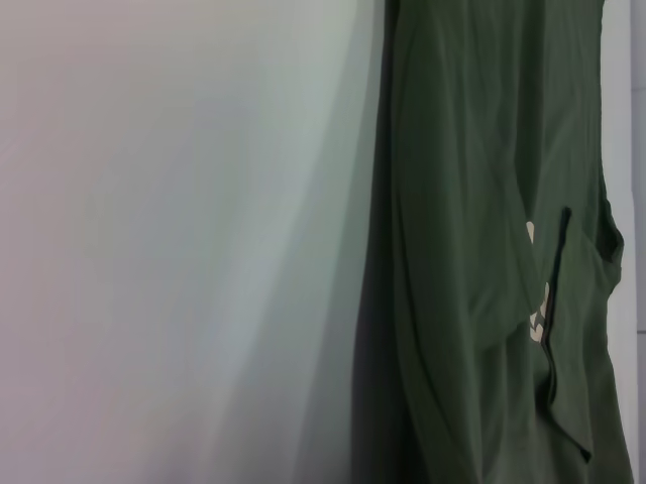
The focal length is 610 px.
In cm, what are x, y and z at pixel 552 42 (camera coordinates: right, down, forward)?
(18.1, -15.6, 47.5)

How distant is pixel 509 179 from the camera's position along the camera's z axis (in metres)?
0.337

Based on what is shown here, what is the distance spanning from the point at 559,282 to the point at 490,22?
18.9 cm

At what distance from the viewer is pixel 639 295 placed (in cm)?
89.5

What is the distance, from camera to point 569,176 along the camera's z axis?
1.655 ft

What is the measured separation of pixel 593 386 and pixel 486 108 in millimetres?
271

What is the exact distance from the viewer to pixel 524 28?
402 mm

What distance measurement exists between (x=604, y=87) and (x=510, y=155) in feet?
1.520

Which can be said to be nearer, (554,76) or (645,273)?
(554,76)

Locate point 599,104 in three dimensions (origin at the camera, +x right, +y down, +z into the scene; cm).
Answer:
(30.1, -15.1, 66.3)

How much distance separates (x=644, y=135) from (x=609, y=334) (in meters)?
0.461

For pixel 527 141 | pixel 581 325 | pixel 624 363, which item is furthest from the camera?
pixel 624 363

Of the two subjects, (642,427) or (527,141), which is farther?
(642,427)

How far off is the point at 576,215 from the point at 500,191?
0.219m

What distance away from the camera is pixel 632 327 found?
31.89 inches

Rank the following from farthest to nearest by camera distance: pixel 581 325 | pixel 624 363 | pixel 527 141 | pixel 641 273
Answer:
pixel 641 273, pixel 624 363, pixel 581 325, pixel 527 141

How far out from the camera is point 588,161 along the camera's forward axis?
58.2 centimetres

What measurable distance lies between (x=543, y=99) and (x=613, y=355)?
37.1cm

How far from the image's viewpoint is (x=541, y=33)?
418 mm

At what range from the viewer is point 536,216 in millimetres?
396

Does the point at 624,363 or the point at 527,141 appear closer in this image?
the point at 527,141

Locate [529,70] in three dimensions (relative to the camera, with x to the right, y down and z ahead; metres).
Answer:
(0.138, -0.114, 0.403)

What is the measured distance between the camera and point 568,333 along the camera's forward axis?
431 millimetres
